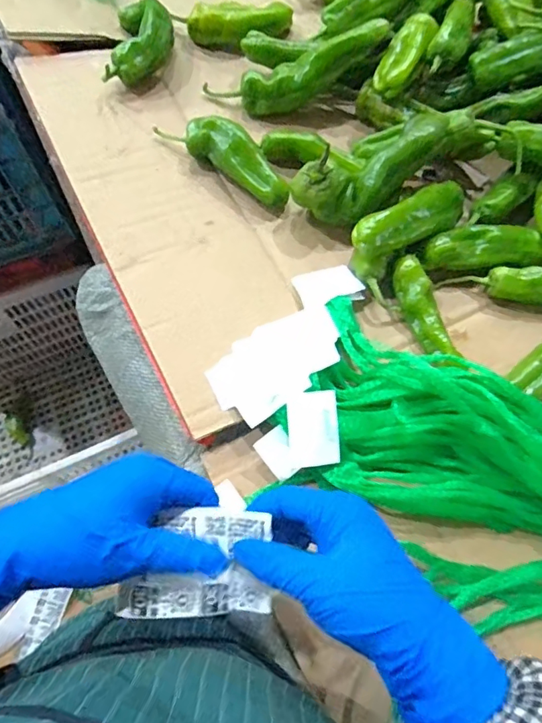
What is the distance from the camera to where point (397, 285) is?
0.50 metres

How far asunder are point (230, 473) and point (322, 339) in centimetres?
13.9

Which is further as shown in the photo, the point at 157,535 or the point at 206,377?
the point at 206,377

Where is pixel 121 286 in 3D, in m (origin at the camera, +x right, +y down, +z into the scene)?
(-0.139, -0.070, 0.487)

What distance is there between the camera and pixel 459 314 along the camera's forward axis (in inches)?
20.41

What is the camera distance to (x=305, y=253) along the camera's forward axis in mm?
530

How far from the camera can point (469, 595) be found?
398mm

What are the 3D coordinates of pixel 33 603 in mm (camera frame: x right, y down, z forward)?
(-511, 520, 1123)

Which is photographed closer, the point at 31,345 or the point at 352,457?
the point at 352,457

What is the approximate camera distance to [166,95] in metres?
0.61

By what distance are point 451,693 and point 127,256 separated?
0.42 m

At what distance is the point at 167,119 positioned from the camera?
0.60m

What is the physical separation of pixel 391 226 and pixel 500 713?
1.209 ft

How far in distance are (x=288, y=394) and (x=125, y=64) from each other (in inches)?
16.49

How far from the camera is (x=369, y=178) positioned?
50.5 centimetres

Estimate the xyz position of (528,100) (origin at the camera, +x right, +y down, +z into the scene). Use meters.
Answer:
(0.268, -0.271, 0.544)

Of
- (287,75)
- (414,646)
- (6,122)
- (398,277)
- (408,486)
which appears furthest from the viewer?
(6,122)

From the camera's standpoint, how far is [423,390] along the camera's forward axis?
1.427ft

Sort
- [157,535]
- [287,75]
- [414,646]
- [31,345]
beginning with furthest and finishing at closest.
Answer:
1. [31,345]
2. [287,75]
3. [157,535]
4. [414,646]

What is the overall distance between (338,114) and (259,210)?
0.17 meters

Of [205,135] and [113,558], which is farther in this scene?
[205,135]

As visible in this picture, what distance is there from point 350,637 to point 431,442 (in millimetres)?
200

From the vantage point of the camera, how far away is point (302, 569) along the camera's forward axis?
0.925ft
